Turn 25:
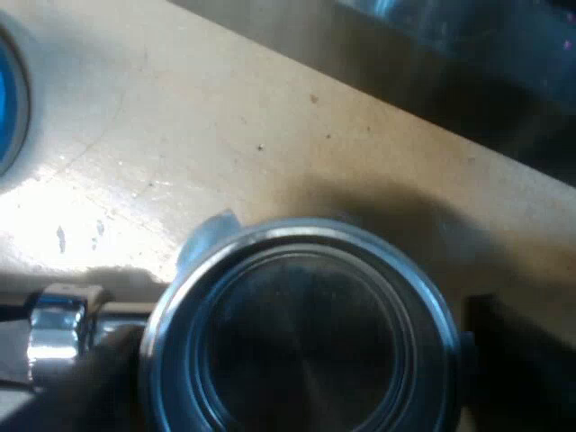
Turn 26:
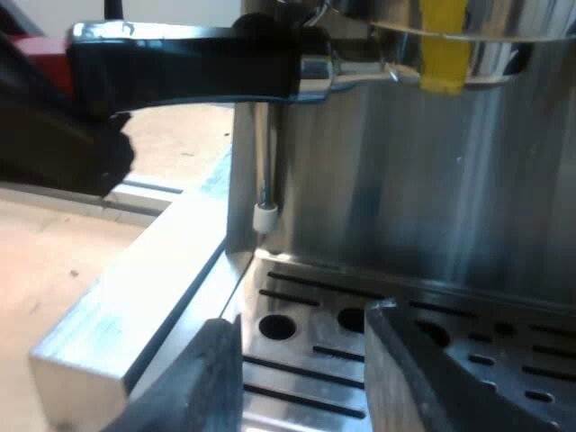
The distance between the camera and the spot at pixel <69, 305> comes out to 36.6cm.
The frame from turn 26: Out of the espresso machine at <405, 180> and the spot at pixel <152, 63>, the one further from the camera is the espresso machine at <405, 180>.
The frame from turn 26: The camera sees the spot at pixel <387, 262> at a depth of 31.0cm.
